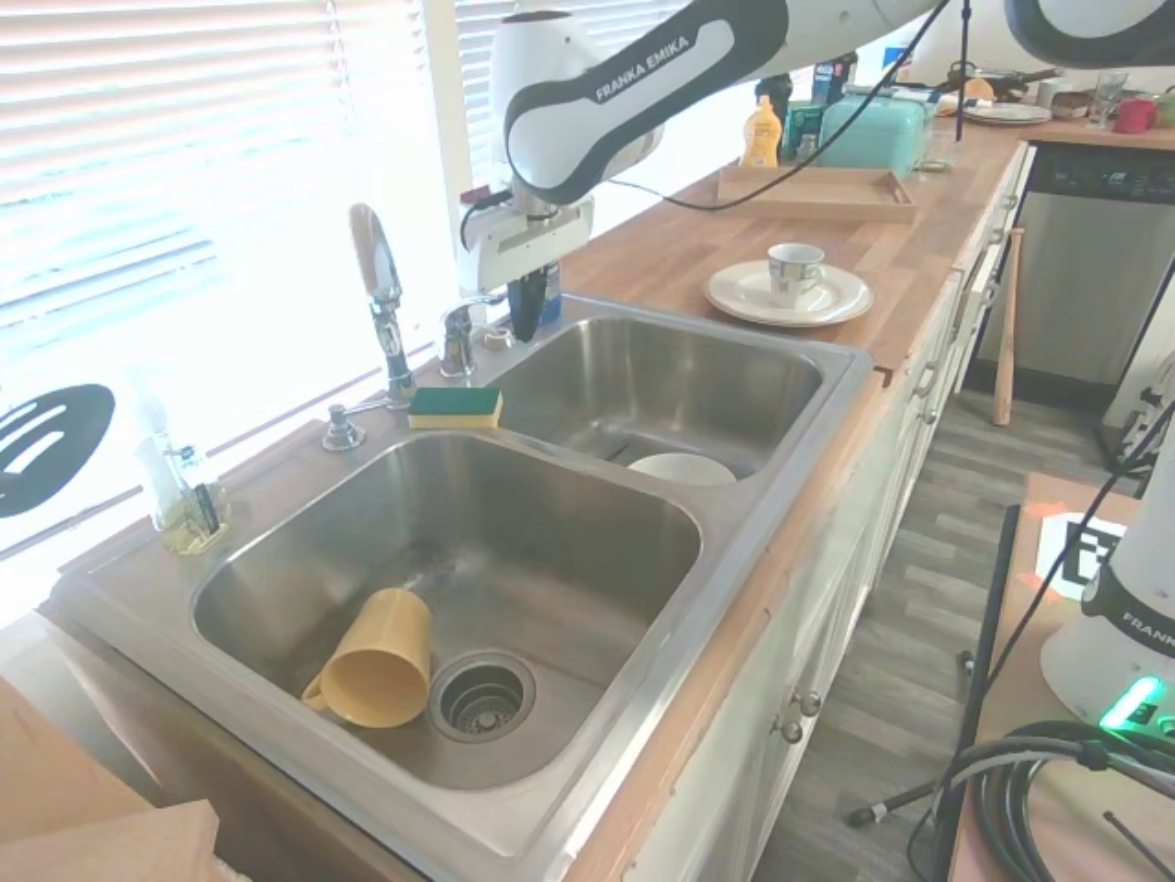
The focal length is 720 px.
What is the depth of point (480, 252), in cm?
73.7
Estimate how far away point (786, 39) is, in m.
0.518
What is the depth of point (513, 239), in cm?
77.2
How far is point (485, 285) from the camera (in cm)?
76.5
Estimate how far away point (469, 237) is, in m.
0.734
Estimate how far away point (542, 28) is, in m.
0.653
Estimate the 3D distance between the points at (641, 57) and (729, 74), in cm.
6.8
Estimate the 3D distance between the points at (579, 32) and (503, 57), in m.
0.074
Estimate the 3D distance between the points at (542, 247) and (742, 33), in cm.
35.1
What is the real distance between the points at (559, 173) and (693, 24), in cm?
15.3
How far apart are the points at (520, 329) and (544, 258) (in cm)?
9.7
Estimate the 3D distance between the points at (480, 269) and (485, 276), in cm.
1.3
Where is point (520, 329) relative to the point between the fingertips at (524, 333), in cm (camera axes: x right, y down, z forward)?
-0.3, -0.2, -1.4
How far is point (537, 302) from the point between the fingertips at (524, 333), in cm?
4.7
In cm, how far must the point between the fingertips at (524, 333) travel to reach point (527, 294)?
6.3
